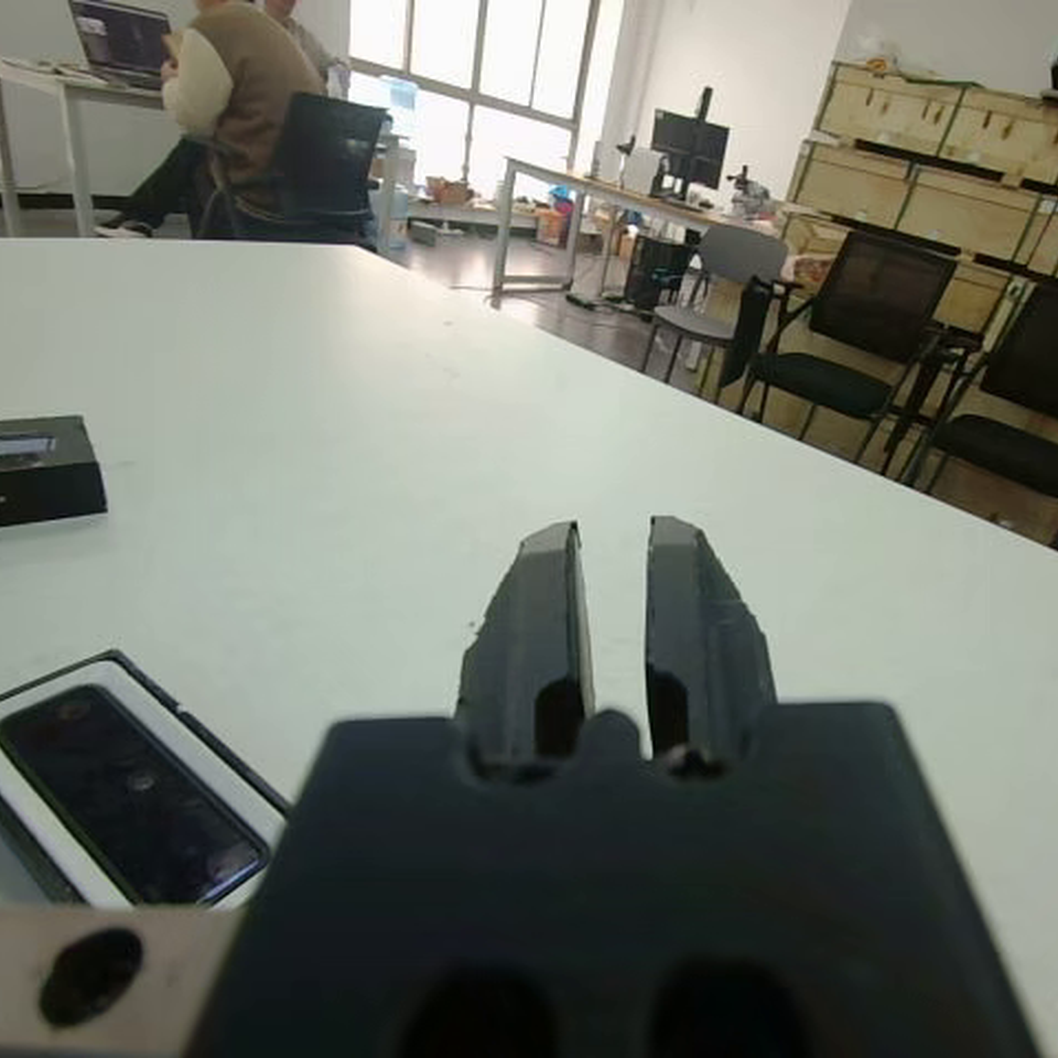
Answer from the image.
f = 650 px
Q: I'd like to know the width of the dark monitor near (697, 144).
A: 457 millimetres
